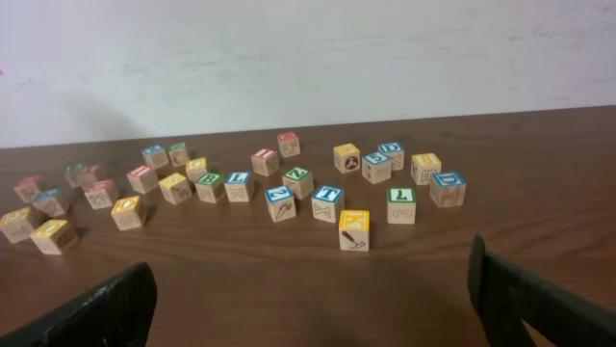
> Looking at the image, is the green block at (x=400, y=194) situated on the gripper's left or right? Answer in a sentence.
Relative to my fingers, the green block at (x=400, y=194) is on my right.
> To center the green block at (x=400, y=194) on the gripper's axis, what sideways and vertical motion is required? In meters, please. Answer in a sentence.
To center the green block at (x=400, y=194) on the tool axis, the gripper moves 0.106 meters to the right and 0.096 meters down.
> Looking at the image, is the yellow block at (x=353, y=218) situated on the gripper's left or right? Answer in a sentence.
Relative to my fingers, the yellow block at (x=353, y=218) is on my right.
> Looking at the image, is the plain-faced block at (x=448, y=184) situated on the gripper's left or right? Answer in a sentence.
Relative to my fingers, the plain-faced block at (x=448, y=184) is on my right.
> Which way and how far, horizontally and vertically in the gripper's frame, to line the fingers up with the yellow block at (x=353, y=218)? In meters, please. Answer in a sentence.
In gripper coordinates, pointing the fingers straight at the yellow block at (x=353, y=218) calls for a shift of 0.049 meters to the right and 0.107 meters down.
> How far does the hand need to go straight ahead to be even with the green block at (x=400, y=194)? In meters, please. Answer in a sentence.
The axial distance from the jaws to the green block at (x=400, y=194) is 0.236 meters.
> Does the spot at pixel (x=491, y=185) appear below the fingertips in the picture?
No.
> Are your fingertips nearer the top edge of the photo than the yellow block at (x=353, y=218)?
No.
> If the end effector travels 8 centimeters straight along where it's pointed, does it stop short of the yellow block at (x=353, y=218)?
yes
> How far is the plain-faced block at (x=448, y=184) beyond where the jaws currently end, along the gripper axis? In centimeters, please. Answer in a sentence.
The axial distance from the jaws to the plain-faced block at (x=448, y=184) is 24.6 centimeters.
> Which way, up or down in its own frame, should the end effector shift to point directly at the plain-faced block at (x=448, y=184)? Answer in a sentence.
For pointing at the plain-faced block at (x=448, y=184), the required vertical shift in the gripper's own frame is down.
